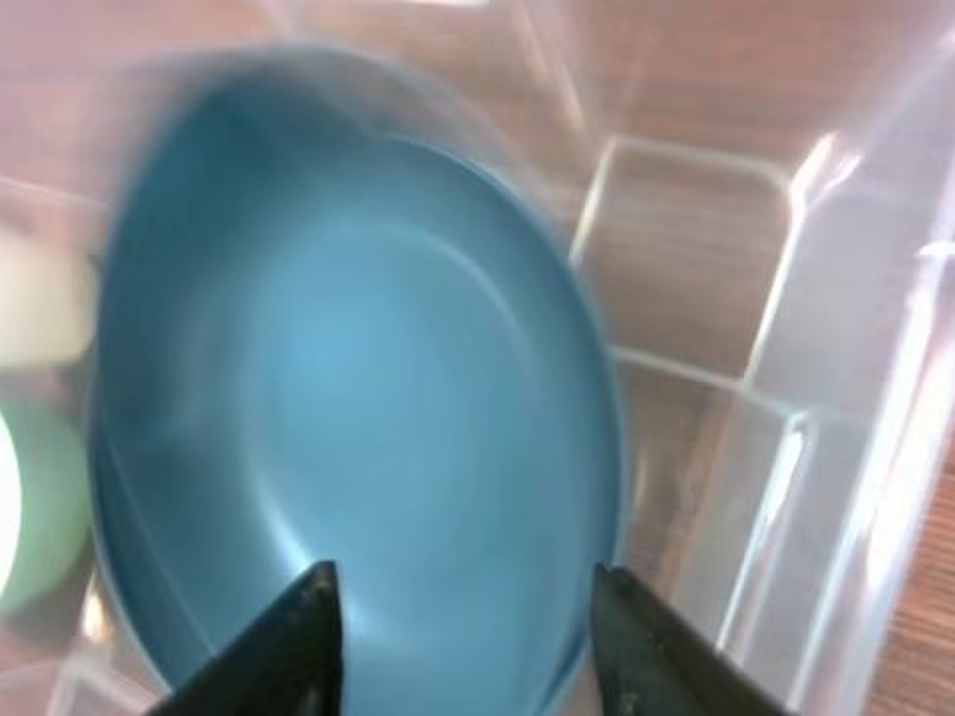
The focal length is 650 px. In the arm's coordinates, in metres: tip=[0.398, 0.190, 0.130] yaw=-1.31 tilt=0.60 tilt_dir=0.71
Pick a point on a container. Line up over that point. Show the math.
Container: pixel (782, 150)
Where the gripper would land: (597, 493)
Offset right in the image: about 0.065 m
Offset up in the image: about 0.119 m
Image right, in the arm's axes = (cos(yaw), sin(yaw)) = (cos(-1.31), sin(-1.31)) = (0.258, -0.966)
Image up, in the arm's axes = (-sin(yaw), cos(yaw)) = (0.966, 0.258)
Move = offset right * image right + offset up * image up = 0.065 * (0.258, -0.966) + 0.119 * (0.966, 0.258) = (0.132, -0.032) m
Goal = tip + move = (0.398, 0.190) + (0.132, -0.032) = (0.530, 0.158) m
Length of the move = sqrt(0.132^2 + (-0.032)^2) = 0.136 m
Lined up before the move (within 0.02 m)? 0.136 >= 0.02, so no
